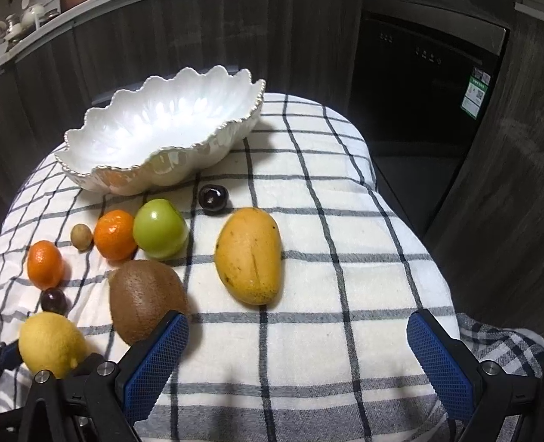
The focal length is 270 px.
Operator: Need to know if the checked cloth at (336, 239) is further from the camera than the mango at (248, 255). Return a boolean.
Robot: True
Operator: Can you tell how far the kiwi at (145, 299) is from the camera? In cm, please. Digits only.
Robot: 14.2
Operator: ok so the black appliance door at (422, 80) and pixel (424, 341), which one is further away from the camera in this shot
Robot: black appliance door at (422, 80)
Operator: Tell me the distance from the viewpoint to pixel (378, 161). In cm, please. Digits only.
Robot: 75.3
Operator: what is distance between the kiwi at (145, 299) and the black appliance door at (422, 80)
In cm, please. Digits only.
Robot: 61.2
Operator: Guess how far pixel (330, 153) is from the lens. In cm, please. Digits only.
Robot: 31.6
